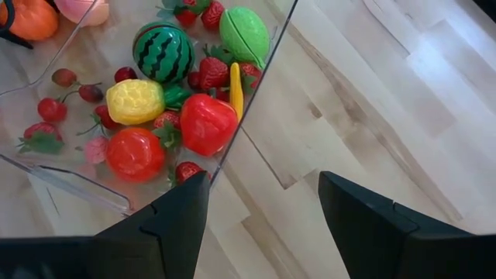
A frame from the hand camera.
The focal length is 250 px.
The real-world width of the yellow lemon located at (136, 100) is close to 0.05 metres.
